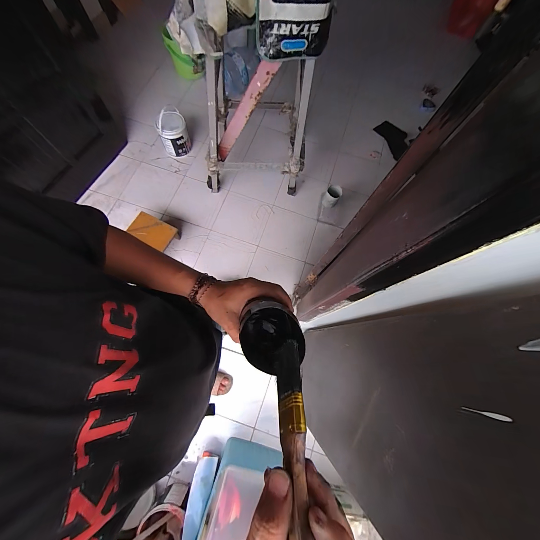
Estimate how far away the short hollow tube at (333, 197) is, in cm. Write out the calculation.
Opposite edges: (338, 185), (324, 207)
Real size: about 15.2 cm
Apparent size = sqrt((338 - 324)^2 + (207 - 185)^2) = 26 px
Focal length: about 240 px
Distance = focal length * real size / apparent size = 240 * 15.2 / 26 = 140.3 cm
